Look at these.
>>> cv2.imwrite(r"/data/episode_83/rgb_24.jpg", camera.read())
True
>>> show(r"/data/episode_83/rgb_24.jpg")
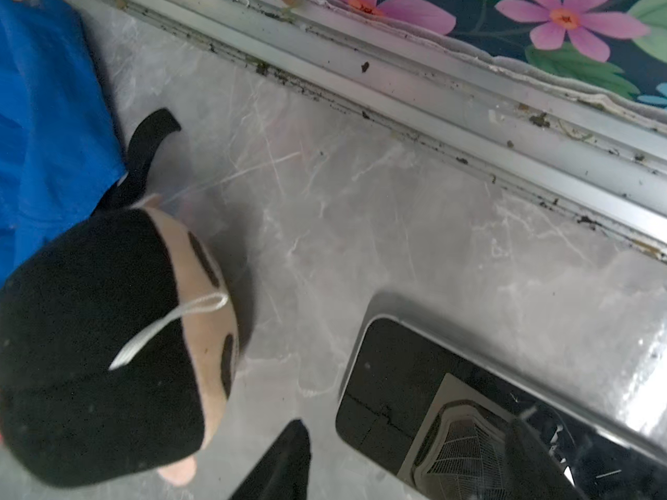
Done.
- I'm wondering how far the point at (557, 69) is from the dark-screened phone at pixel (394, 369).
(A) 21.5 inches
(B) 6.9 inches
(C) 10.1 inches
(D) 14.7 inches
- B
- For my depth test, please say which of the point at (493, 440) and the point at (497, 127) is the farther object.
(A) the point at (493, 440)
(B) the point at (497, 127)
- B
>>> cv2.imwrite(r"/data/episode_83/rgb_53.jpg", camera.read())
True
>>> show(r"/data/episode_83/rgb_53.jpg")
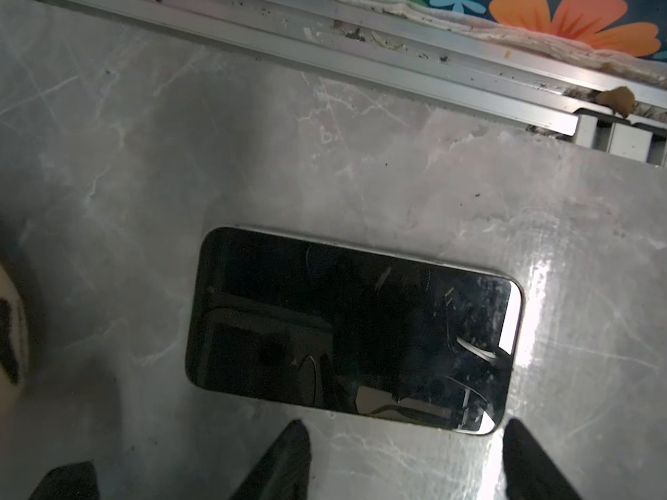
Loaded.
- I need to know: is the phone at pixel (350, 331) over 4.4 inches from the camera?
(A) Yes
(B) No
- A
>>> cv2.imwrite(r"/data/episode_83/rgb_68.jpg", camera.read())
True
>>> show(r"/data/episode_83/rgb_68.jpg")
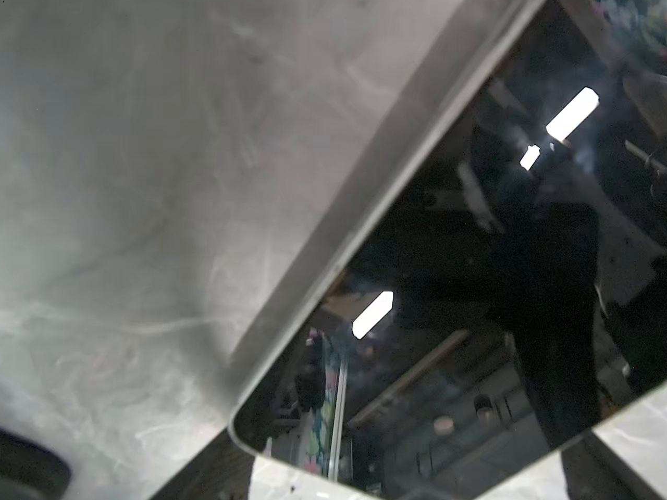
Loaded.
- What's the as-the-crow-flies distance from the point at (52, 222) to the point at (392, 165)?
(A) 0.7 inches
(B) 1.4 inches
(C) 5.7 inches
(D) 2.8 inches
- D
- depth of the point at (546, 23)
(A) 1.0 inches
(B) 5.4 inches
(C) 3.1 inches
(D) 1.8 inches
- D
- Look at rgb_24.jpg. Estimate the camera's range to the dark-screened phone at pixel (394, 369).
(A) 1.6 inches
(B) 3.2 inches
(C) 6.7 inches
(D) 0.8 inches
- C
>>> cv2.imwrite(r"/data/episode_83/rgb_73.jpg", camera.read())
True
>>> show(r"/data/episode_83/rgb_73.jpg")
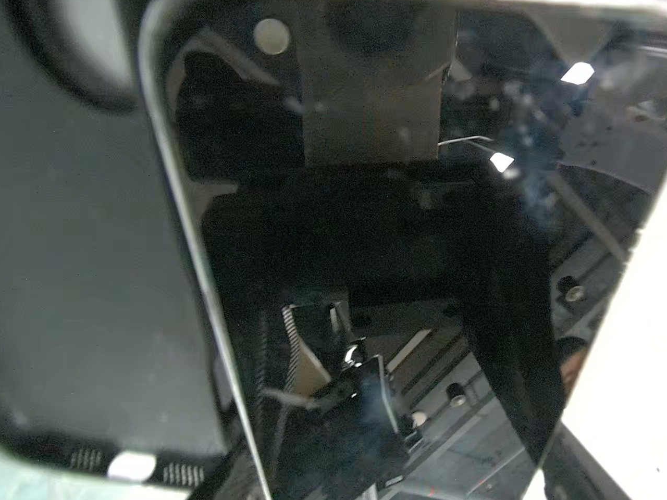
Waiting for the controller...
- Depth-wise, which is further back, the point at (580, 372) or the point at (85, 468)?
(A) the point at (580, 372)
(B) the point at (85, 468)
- B
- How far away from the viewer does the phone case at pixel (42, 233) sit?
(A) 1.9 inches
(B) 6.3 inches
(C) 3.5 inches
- C
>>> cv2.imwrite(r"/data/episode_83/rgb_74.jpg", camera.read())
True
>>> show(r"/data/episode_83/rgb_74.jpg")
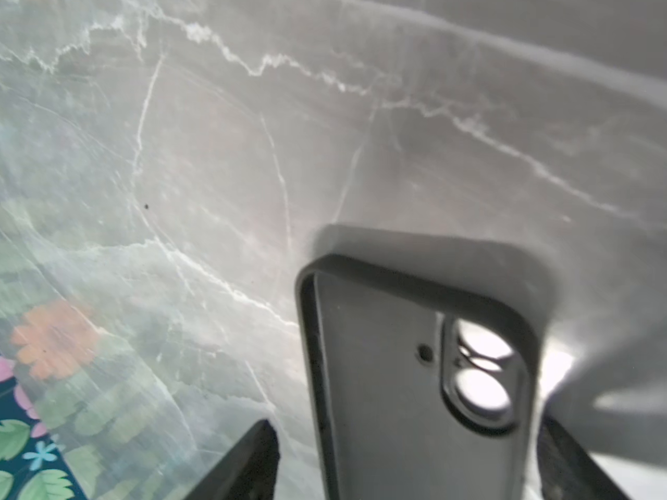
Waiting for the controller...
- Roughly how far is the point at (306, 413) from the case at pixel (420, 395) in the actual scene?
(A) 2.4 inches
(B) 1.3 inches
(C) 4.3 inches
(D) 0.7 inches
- A
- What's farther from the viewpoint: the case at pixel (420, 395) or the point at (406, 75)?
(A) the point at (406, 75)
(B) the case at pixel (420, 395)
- B
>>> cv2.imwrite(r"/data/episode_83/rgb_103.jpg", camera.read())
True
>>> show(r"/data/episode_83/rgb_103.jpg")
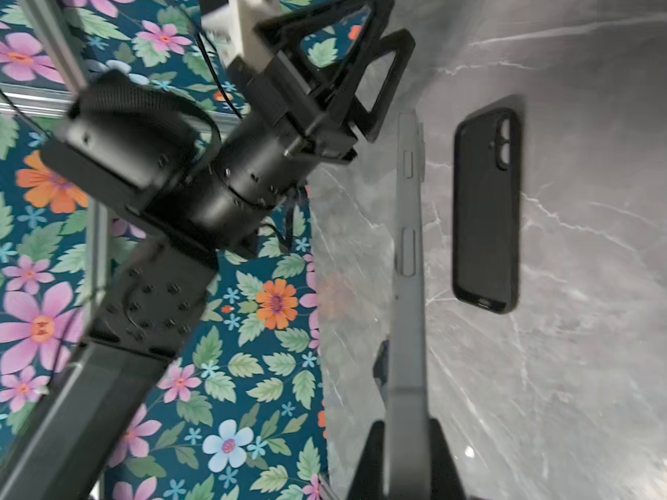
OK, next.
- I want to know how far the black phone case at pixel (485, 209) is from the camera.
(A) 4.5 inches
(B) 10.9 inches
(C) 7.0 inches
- B
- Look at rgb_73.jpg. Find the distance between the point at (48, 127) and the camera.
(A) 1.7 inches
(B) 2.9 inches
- B
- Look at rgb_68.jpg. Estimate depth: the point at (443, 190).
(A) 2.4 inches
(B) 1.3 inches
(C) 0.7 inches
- A
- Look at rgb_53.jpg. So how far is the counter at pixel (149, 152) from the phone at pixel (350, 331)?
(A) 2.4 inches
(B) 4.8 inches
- B
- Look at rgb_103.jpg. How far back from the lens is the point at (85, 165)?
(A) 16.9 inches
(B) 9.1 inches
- B
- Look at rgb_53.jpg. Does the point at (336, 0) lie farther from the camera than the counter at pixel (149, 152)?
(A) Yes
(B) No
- A
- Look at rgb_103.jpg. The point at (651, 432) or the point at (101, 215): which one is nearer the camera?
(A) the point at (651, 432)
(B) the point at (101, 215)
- A
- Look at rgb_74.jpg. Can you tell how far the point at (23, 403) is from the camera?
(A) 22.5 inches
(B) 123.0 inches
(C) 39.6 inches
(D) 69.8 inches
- A
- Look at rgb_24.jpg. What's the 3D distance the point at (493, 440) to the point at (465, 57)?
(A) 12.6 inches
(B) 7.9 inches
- B
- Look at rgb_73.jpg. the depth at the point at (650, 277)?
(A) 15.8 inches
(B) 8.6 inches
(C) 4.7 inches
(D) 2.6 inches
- D
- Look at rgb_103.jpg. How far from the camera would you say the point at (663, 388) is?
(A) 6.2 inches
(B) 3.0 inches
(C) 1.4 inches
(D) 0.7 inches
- A
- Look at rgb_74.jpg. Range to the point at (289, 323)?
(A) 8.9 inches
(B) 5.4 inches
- B
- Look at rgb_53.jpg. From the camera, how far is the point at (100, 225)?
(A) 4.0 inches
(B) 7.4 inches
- B
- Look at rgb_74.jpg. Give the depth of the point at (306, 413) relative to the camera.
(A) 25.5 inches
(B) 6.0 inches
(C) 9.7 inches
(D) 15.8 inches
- B
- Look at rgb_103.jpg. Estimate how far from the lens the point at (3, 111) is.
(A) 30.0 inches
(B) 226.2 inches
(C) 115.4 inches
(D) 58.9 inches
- A
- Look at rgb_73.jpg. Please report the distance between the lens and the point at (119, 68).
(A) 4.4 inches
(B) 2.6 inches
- B
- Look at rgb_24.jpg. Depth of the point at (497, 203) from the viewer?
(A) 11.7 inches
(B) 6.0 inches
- B
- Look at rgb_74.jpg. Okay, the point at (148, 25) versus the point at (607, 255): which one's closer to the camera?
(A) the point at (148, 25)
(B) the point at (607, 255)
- B
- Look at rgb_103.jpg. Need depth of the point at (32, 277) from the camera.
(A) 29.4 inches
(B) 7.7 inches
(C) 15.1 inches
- A
